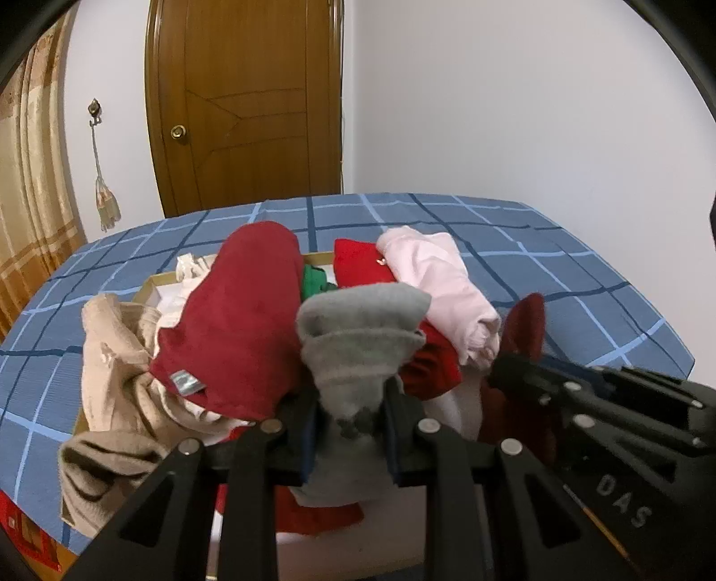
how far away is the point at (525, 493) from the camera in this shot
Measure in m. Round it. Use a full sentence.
The estimated depth of the point at (525, 493) from the camera is 0.05 m.
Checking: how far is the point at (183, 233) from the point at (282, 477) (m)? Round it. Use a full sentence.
The Euclidean distance from the point at (183, 233) to the point at (282, 477) measures 0.47 m.
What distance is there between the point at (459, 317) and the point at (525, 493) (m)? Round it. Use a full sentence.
Measured in 3D, the distance from the point at (459, 317) to the point at (525, 493) is 0.12 m.
